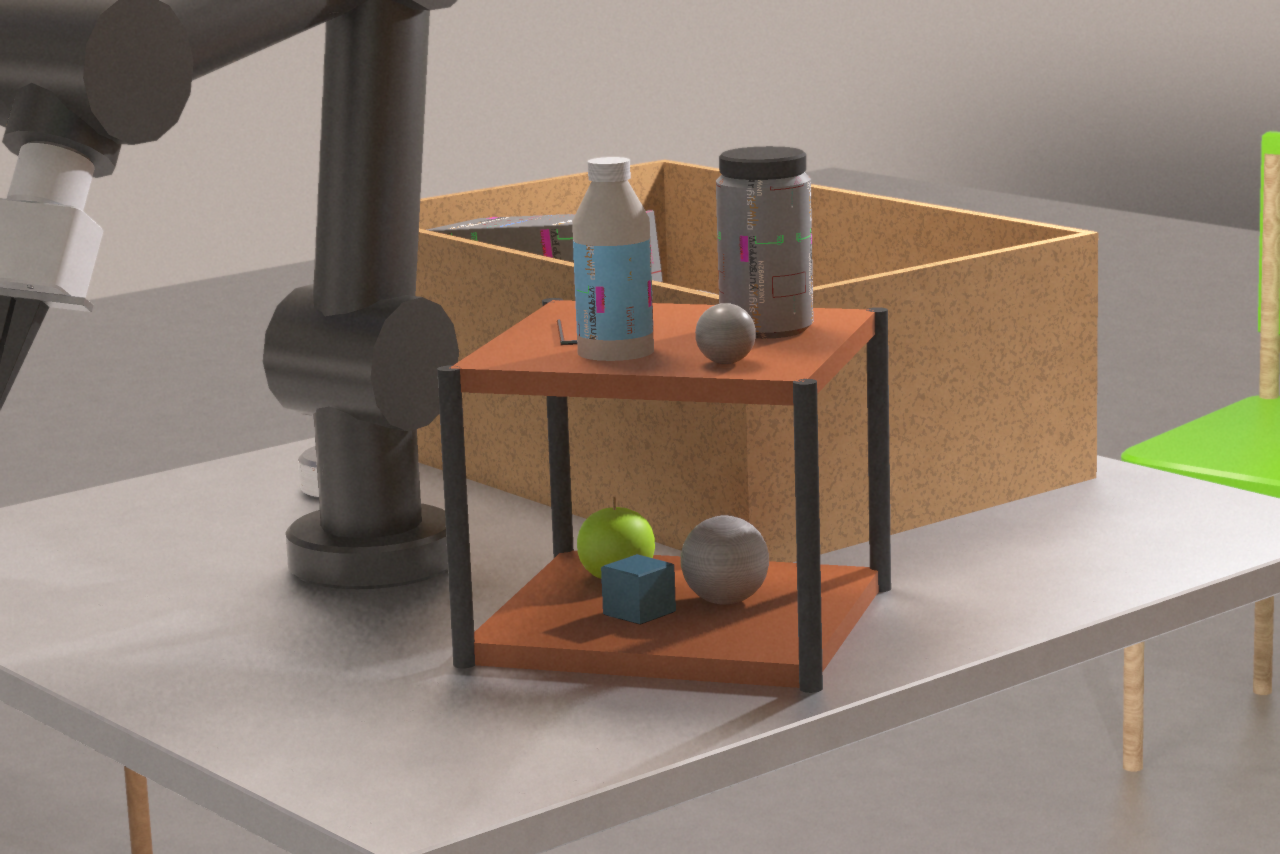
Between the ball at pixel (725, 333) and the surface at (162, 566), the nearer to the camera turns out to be the ball at pixel (725, 333).
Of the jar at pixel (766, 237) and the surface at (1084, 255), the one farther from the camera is the surface at (1084, 255).
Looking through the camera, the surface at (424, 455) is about 2.61 meters away.
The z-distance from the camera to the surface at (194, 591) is 2.26 meters.
